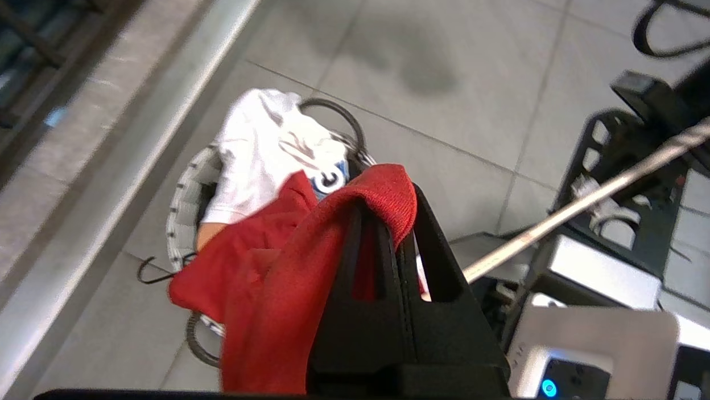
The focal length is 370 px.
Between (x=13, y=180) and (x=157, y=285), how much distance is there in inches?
14.36

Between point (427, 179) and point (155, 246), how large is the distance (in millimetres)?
721

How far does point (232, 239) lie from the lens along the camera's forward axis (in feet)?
1.741

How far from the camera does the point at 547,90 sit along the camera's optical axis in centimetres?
110.9

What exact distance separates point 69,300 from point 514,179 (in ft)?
3.677

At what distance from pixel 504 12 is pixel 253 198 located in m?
1.048

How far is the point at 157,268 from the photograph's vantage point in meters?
0.904

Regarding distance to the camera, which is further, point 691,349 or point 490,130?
point 490,130

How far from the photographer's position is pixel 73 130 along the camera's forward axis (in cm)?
68.0

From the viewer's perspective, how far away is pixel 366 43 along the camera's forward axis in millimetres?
1130

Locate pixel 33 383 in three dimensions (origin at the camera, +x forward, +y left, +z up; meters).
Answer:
(0.806, 0.700, -0.401)

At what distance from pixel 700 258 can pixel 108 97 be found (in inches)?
59.16

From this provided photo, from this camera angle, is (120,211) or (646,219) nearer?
(646,219)

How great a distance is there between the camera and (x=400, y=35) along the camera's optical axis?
1.145 metres

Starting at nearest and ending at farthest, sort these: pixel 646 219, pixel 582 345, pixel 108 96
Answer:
pixel 582 345
pixel 646 219
pixel 108 96

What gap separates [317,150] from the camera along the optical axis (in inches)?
24.13

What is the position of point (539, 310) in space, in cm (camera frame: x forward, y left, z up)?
(44.3, -22.3, -13.3)

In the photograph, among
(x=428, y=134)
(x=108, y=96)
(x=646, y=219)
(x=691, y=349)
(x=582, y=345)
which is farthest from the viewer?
(x=428, y=134)

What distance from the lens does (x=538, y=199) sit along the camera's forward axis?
3.317 ft

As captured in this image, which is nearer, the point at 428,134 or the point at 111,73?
the point at 111,73

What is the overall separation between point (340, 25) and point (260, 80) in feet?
1.005

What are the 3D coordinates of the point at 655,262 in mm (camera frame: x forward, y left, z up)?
(489, -401, -84)

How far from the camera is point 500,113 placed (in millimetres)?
1082
